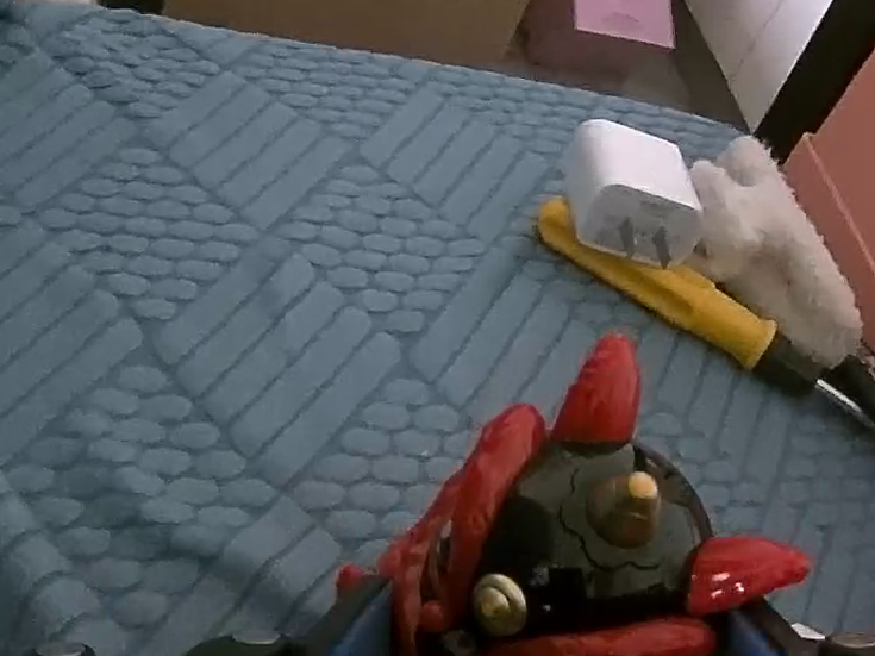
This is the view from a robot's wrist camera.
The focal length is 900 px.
Would the white power adapter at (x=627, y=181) sit on the left once the photo is rotated through 180 degrees?
=> Yes
A helper must lay a rope straight from the camera to one object. Which requires the shortest rope, the red figurine or the white power adapter?
=> The red figurine
When the white power adapter is dragged toward the photo's centre, which side of it trails, right or left?
=> Right
